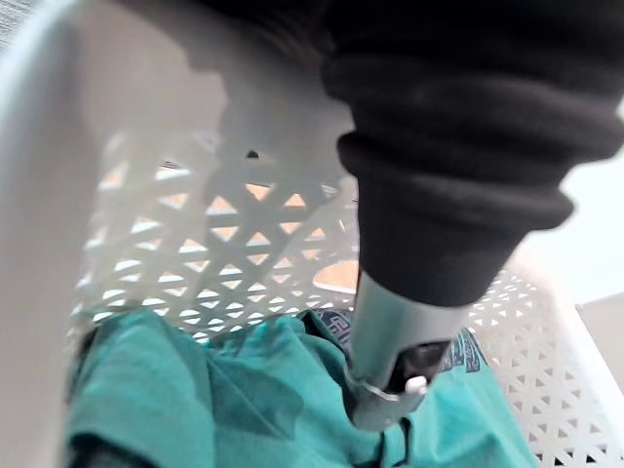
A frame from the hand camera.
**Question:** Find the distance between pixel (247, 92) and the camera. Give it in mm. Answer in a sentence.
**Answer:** From the lens, pixel (247, 92) is about 75 millimetres away.

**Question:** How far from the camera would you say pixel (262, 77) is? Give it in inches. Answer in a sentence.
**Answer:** Pixel (262, 77) has a depth from the camera of 2.9 inches.

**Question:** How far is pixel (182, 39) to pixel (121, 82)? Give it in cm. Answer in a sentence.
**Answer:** The Euclidean distance from pixel (182, 39) to pixel (121, 82) measures 2.5 centimetres.

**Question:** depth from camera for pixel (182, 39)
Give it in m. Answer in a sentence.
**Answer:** Seen from the camera, pixel (182, 39) lies at a depth of 0.084 metres.

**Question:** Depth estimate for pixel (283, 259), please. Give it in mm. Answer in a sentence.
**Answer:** The distance from the camera to pixel (283, 259) is 118 millimetres.

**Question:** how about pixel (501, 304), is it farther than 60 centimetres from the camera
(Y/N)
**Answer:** N

